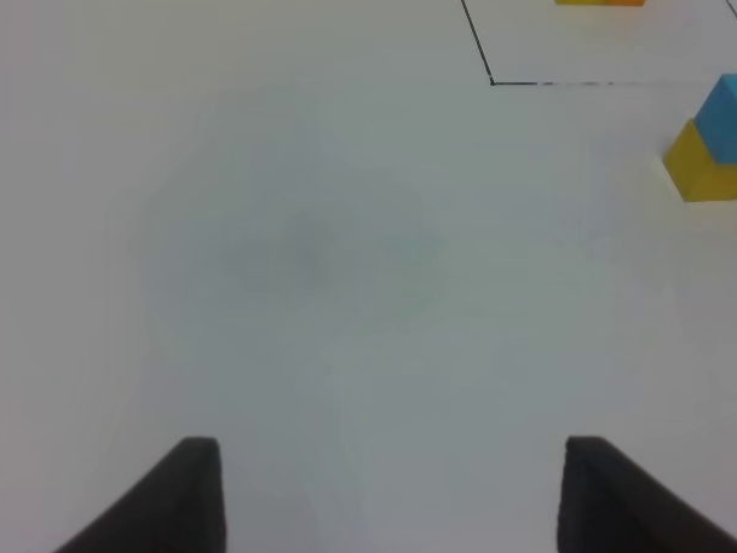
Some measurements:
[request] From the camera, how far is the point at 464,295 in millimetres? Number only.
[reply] 420
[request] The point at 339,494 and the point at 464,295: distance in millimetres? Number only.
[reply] 135
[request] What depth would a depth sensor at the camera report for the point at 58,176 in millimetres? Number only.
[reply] 438
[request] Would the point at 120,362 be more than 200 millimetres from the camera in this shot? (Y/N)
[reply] Y
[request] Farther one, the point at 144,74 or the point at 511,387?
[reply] point at 144,74
